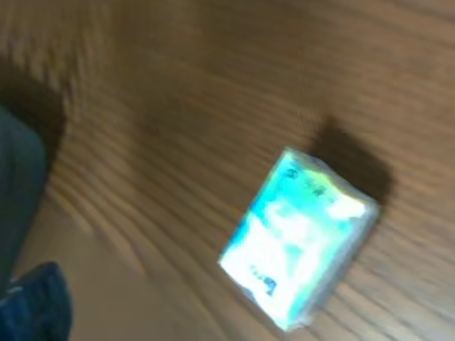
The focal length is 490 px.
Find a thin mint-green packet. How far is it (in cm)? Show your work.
Location: (309, 217)
Opposite edges: (254, 303), (335, 175)
Size in the image = sqrt((335 - 254)^2 + (303 - 175)^2) = 151 px
True size: about 7.7 cm
Distance from the camera = focal length * true size / size in the image = 490 * 7.7 / 151 = 25.0 cm
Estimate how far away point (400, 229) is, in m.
0.240
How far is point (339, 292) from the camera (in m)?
0.251
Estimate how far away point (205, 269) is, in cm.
29.8
